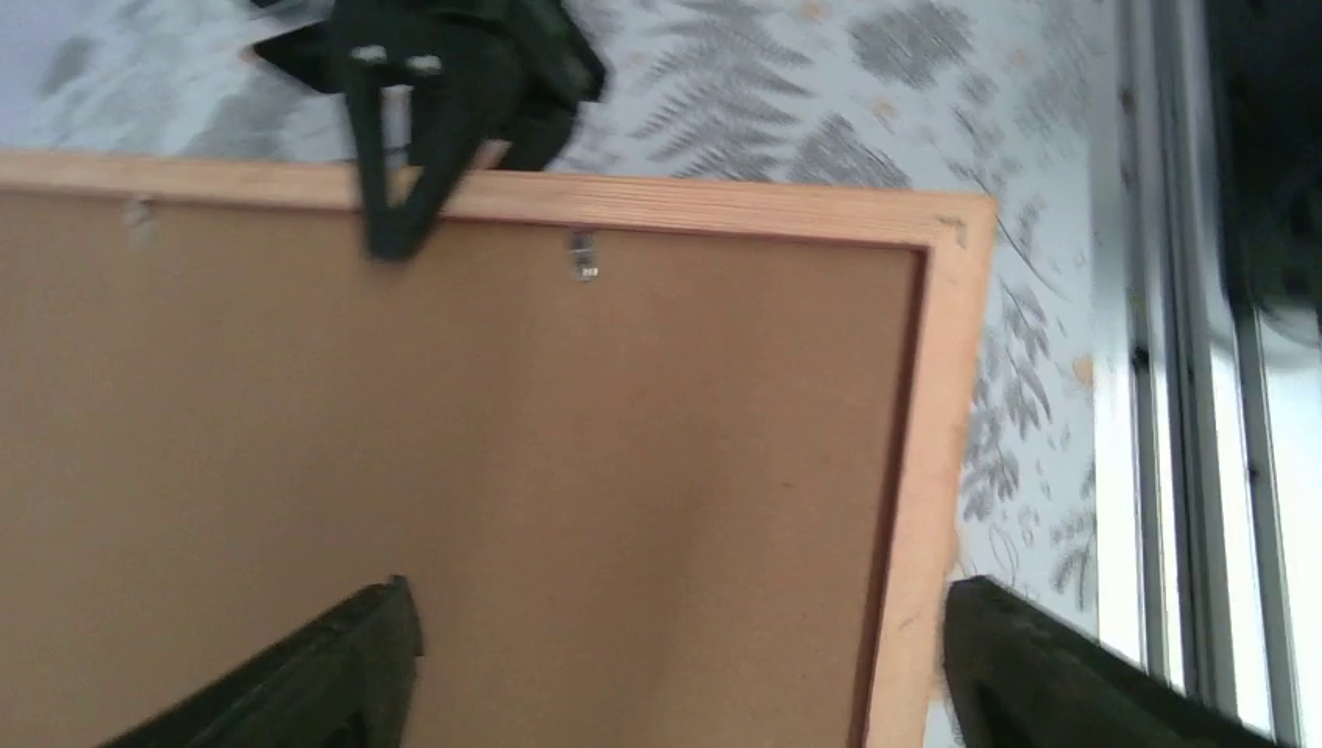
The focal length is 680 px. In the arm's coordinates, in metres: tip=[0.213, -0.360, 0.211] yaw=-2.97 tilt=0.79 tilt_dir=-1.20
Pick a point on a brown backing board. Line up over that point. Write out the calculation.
Brown backing board: at (613, 451)
Going straight down, the gripper lands at: (747, 611)
Error right in the image ≈ -0.038 m
Error up in the image ≈ 0.046 m
Image right, in the arm's axes = (cos(yaw), sin(yaw)) = (cos(-2.97), sin(-2.97)) = (-0.985, -0.171)
Image up, in the arm's axes = (-sin(yaw), cos(yaw)) = (0.171, -0.985)
Move = error right × image right + error up × image up = -0.038 × (-0.985, -0.171) + 0.046 × (0.171, -0.985) = (0.045, -0.039) m
New position = tip + move = (0.213, -0.360) + (0.045, -0.039) = (0.258, -0.399) m
Length of the move = √(0.045² + (-0.039)²) = 0.060 m
Lined up already (within 0.02 m)? 0.060 ≥ 0.02, so no
